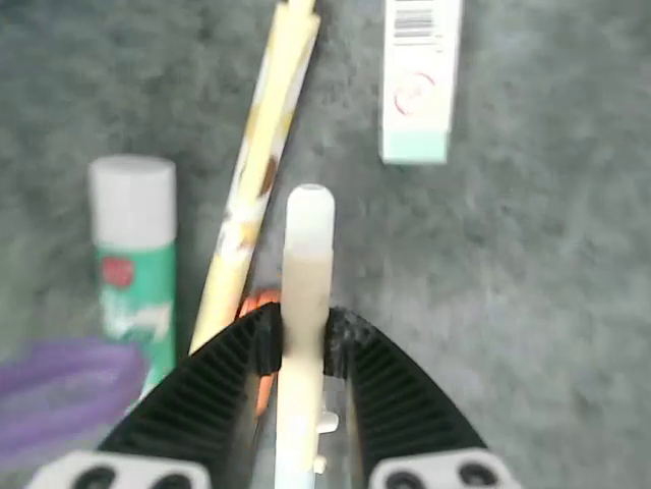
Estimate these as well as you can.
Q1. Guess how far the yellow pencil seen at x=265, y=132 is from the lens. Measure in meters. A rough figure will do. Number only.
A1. 0.12

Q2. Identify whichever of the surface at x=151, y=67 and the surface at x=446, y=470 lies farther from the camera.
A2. surface at x=151, y=67

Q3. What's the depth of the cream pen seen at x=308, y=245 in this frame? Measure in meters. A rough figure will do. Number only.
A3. 0.12

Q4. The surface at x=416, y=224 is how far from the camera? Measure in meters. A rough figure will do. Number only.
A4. 0.13

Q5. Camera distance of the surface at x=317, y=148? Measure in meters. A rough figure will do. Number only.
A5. 0.13

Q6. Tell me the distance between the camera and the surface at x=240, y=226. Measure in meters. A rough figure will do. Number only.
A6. 0.12

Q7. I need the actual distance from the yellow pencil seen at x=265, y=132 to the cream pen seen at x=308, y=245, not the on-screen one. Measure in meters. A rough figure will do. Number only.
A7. 0.03

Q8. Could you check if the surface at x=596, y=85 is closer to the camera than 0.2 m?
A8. Yep.

